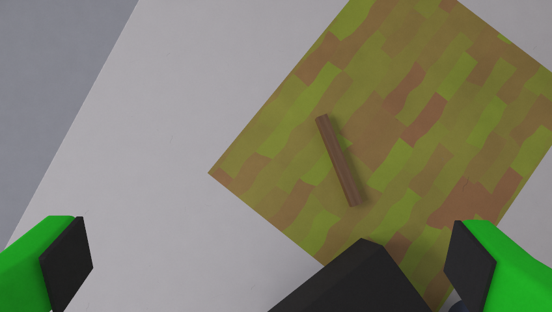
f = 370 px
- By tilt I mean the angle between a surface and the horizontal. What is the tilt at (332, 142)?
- 0°
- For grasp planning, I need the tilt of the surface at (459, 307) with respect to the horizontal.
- 90°
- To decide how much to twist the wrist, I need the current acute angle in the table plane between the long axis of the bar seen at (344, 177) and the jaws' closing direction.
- 68°
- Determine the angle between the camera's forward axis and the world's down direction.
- 7°
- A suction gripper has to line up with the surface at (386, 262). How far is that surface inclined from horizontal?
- 0°
